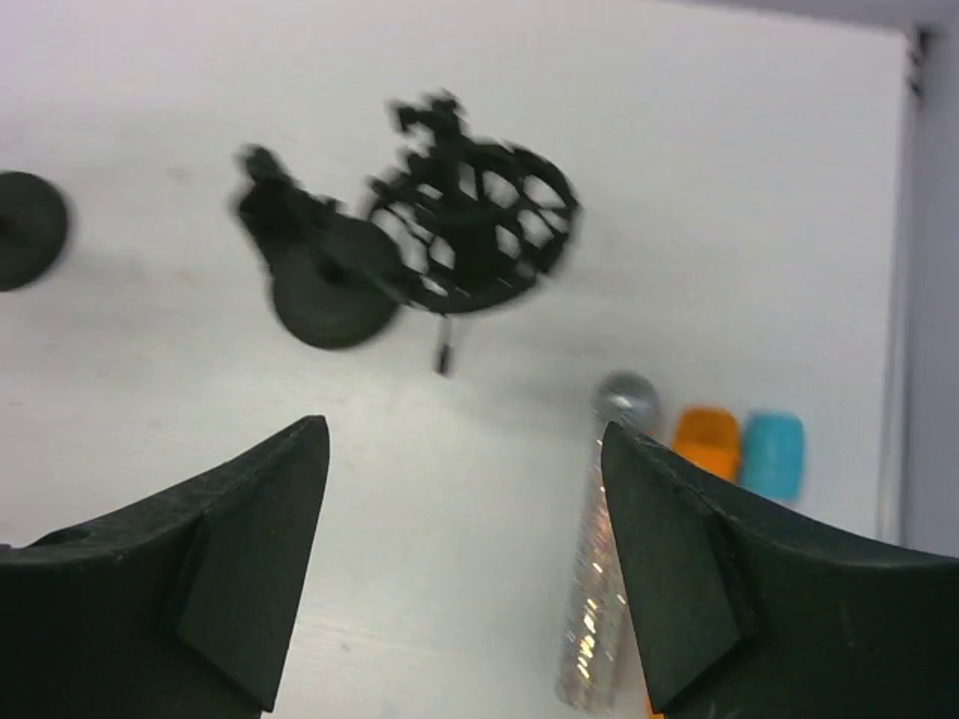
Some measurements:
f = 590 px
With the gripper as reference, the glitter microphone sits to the right.
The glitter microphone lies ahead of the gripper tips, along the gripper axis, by 16.7cm.
